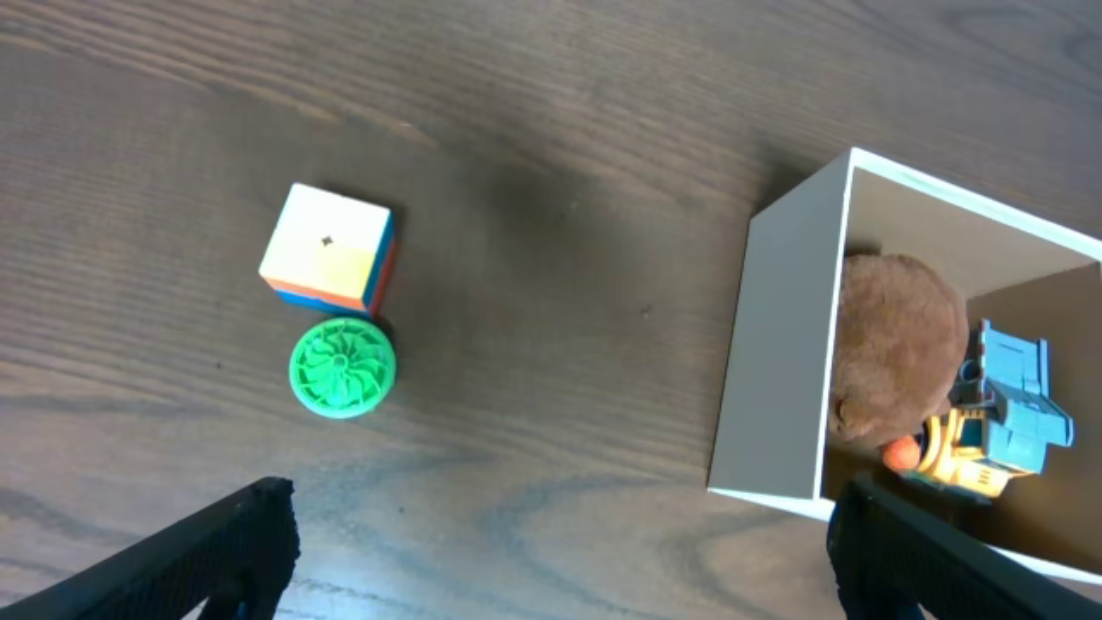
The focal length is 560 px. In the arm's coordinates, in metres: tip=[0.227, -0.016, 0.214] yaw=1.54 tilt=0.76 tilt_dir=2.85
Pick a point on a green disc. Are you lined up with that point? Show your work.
Green disc: pixel (341, 369)
Going straight down, the gripper lands at: (456, 478)
Gap right in the picture ≈ -0.063 m
Gap up in the picture ≈ 0.053 m
Picture right, in the arm's axes = (cos(yaw), sin(yaw)) = (cos(1.54), sin(1.54)) = (0.031, 1.000)
Picture up, in the arm's axes = (-sin(yaw), cos(yaw)) = (-1.000, 0.031)
Move = gap right × picture right + gap up × picture up = -0.063 × (0.031, 1.000) + 0.053 × (-1.000, 0.031) = (-0.055, -0.061) m
New position = tip + move = (0.227, -0.016) + (-0.055, -0.061) = (0.172, -0.077) m
Distance to move = √((-0.055)² + (-0.061)²) = 0.082 m
Lined up (within 0.02 m)? 0.082 ≥ 0.02, so no
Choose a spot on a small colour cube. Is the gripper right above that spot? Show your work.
Small colour cube: pixel (328, 260)
Going straight down, the gripper lands at: (456, 478)
Gap right in the picture ≈ -0.071 m
Gap up in the picture ≈ 0.102 m
Picture right, in the arm's axes = (cos(yaw), sin(yaw)) = (cos(1.54), sin(1.54)) = (0.031, 1.000)
Picture up, in the arm's axes = (-sin(yaw), cos(yaw)) = (-1.000, 0.031)
Move = gap right × picture right + gap up × picture up = -0.071 × (0.031, 1.000) + 0.102 × (-1.000, 0.031) = (-0.104, -0.068) m
New position = tip + move = (0.227, -0.016) + (-0.104, -0.068) = (0.123, -0.084) m
Distance to move = √((-0.104)² + (-0.068)²) = 0.124 m
Lined up (within 0.02 m)? 0.124 ≥ 0.02, so no
